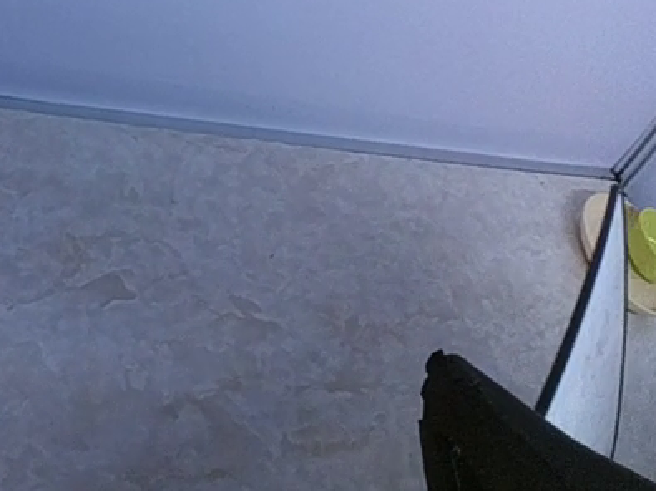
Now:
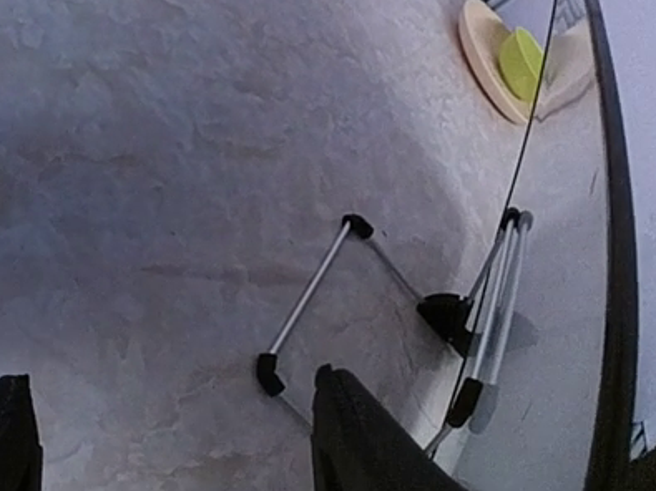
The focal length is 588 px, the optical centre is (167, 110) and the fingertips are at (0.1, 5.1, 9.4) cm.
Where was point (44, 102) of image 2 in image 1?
[148, 435]
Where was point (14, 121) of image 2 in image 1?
[123, 454]
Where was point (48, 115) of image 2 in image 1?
[152, 445]
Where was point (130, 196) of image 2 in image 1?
out of view
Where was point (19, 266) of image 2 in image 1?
out of view
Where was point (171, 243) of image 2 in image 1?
out of view
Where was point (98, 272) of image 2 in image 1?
out of view
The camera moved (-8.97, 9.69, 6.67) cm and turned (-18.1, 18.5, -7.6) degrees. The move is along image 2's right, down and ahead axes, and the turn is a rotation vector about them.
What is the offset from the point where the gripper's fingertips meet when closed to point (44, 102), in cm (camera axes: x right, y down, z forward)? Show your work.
Same point in image 1: (148, 435)
Lens distortion: too large to triangulate
Depth by eye ≈ 31.9 cm
Right of the camera = (x - centre x) * depth / focal length = (44 - 167) * 31.9 / 588 = -6.7 cm
Down from the camera = (y - centre y) * depth / focal length = (102 - 110) * 31.9 / 588 = -0.4 cm
From the fingertips = (right, down, depth) - fingertips = (-6.7, -0.4, 31.9) - (0.1, 5.1, 9.4) = (-6.8, -5.5, 22.5) cm
Would closing now pinch that exact spot? no
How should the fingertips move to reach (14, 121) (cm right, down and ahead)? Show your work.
Same point in image 1: (123, 454)
Lens distortion: too large to triangulate
Depth by eye ≈ 30.3 cm
Right of the camera ≈ -8.1 cm
Down from the camera ≈ 0.6 cm
From the fingertips = (right, down, depth) - fingertips = (-8.1, 0.6, 30.3) - (0.1, 5.1, 9.4) = (-8.2, -4.5, 20.9) cm
Would closing now pinch that exact spot? no
